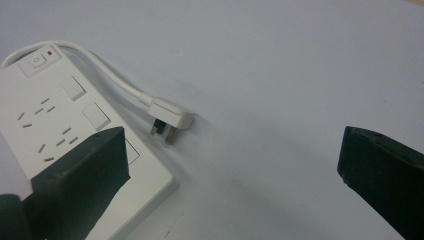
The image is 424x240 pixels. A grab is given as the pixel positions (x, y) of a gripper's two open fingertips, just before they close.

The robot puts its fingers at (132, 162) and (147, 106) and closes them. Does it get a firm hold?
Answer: No

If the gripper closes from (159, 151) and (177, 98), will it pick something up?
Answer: Yes

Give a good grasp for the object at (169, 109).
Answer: [[144, 105], [202, 142]]

